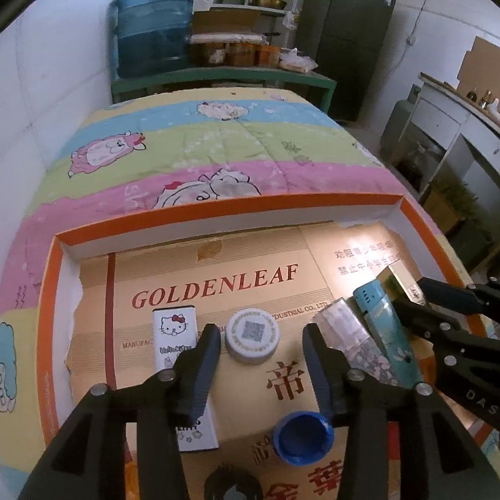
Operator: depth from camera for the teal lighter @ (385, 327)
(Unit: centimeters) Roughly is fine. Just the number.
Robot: 13
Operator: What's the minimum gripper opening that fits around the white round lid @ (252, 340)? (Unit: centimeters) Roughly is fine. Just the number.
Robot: 3
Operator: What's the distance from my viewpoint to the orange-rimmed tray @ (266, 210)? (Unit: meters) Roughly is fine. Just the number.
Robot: 0.17
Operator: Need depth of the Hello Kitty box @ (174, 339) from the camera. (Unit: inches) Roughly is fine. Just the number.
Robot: 4
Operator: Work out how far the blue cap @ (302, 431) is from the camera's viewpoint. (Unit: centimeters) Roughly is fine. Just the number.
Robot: 10
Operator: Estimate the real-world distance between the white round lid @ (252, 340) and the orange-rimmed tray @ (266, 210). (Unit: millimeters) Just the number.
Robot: 93
